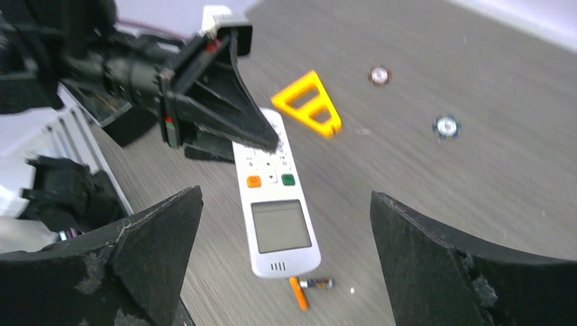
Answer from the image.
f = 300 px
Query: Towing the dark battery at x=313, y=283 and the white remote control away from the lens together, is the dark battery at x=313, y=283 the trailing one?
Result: no
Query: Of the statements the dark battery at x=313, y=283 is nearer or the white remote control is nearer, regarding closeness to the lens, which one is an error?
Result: the dark battery is nearer
